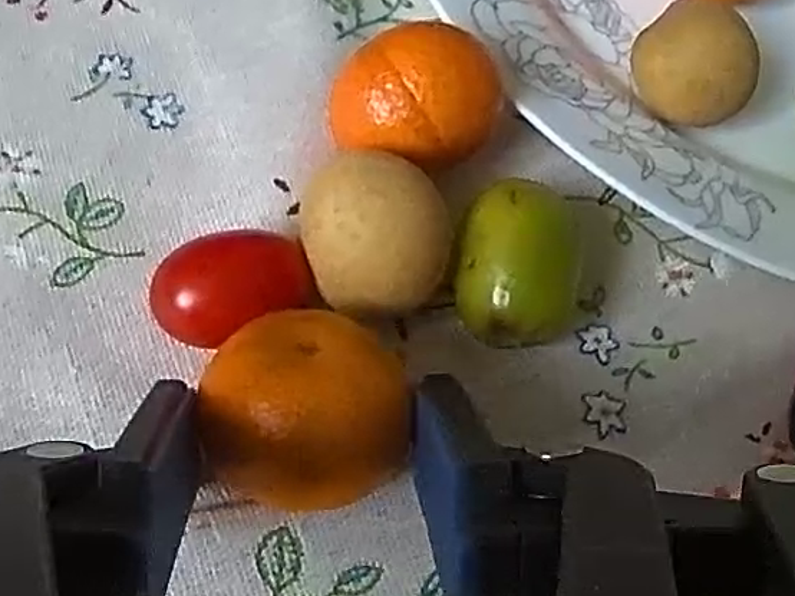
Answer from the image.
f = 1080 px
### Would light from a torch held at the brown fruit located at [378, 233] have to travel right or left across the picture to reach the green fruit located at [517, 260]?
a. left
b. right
b

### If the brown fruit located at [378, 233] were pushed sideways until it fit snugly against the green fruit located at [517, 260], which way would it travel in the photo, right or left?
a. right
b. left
a

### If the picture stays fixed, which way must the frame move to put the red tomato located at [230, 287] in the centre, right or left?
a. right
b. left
b

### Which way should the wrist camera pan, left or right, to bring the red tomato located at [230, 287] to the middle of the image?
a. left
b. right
a

